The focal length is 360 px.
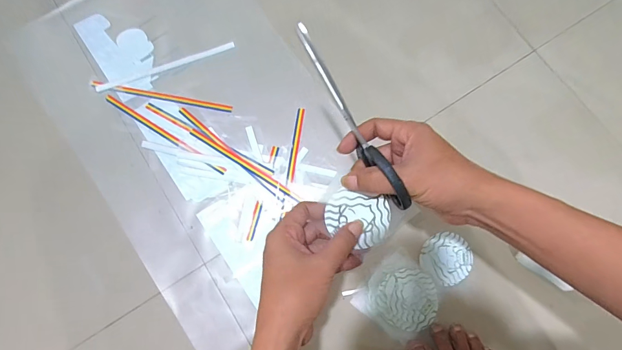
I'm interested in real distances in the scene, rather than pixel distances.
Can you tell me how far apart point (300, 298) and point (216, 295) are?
0.219 meters

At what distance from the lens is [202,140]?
540 millimetres

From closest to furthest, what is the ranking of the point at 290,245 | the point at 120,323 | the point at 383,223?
the point at 290,245 → the point at 383,223 → the point at 120,323

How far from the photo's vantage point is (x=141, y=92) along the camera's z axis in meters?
0.557

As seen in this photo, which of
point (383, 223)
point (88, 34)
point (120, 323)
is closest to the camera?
point (383, 223)

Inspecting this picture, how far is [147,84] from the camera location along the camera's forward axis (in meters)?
0.559

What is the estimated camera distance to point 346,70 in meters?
0.579

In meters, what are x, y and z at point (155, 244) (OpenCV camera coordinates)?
(-0.217, 0.097, 0.505)

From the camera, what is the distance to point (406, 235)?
50.5 cm

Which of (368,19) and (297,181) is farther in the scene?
(368,19)

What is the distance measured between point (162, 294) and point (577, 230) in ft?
1.550

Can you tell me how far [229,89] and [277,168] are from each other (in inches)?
5.76

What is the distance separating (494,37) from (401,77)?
0.159 m

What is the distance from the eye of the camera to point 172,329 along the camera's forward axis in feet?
1.573

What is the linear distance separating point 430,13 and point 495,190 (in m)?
0.381

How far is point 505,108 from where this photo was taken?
1.779ft

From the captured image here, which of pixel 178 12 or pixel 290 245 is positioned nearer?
pixel 290 245

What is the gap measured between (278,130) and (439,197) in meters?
0.281

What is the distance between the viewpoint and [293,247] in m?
0.345

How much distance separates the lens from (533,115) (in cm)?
53.6

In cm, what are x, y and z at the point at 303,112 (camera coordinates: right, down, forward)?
(-1.1, -9.5, 54.6)

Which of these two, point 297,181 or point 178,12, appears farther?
point 178,12

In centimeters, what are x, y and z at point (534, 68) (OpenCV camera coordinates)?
(34.4, -16.5, 55.8)
